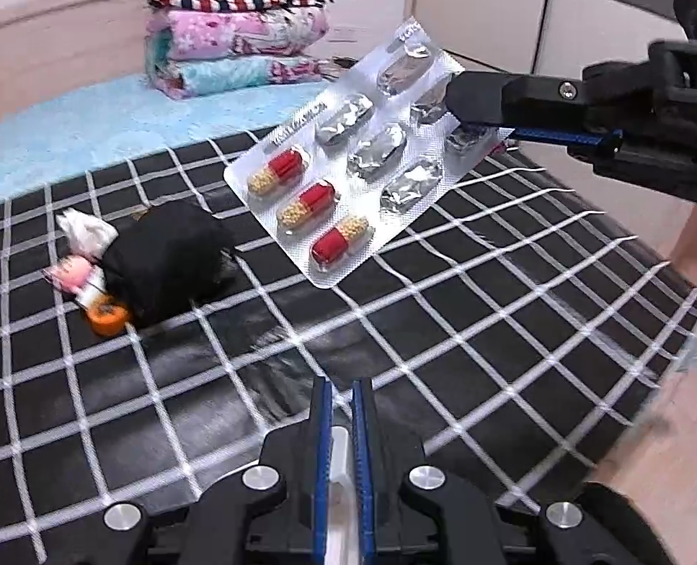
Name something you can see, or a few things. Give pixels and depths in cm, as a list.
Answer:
- crumpled tissue (82,229): 29.0 cm
- black grid-patterned cover (471,279): 34.4 cm
- pill blister pack (352,157): 14.5 cm

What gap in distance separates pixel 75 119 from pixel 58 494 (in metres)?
1.505

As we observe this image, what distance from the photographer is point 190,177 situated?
0.421m

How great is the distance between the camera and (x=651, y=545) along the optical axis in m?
0.320

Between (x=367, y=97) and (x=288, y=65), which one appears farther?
(x=288, y=65)

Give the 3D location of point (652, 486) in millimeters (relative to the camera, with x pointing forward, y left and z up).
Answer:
(948, -875, -582)

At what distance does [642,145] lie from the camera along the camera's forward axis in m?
0.139

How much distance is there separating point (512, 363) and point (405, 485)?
231 mm

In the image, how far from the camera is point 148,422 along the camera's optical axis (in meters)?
0.224

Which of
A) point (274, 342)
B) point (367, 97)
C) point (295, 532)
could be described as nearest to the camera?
point (295, 532)

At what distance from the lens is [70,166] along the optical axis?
984mm

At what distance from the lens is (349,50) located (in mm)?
2140

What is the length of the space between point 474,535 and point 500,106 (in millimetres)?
120

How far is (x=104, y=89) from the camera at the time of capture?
1488 millimetres

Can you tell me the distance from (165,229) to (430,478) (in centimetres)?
24.8

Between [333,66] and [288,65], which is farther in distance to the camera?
[333,66]

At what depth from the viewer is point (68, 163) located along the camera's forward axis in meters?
0.998

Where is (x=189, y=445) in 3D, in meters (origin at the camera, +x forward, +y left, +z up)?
(0.218, 0.086, -0.088)
